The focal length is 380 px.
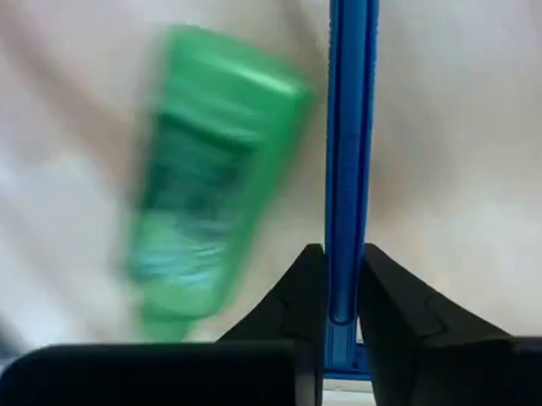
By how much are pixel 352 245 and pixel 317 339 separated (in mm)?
33

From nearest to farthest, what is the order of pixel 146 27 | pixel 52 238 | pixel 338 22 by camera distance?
pixel 338 22, pixel 146 27, pixel 52 238

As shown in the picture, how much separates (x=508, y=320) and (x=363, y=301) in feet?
0.194

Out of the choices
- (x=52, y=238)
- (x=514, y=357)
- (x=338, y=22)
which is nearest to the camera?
(x=514, y=357)

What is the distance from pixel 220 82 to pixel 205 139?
0.013m

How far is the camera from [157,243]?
0.105 metres

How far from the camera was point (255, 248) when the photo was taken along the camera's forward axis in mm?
130

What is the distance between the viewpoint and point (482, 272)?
0.369 ft

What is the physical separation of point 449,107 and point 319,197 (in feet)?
0.144

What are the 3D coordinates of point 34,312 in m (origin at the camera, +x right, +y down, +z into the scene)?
(-0.098, 0.046, 0.171)

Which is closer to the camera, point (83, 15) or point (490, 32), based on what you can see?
point (490, 32)

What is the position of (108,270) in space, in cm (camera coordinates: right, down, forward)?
(-6.0, 2.5, 14.9)

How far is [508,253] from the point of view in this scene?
0.353 feet

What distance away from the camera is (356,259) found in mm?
91

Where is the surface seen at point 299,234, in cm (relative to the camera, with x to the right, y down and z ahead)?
(0.9, 1.0, 12.3)

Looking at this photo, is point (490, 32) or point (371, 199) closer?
point (490, 32)

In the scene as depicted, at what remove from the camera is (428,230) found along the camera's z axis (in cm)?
11.1

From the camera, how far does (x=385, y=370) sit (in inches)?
3.05

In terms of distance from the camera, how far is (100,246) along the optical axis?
0.477 feet

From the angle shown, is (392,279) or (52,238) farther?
(52,238)

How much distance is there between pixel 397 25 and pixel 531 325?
10.2 centimetres

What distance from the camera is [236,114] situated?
3.32 inches

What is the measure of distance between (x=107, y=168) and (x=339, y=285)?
0.084 metres
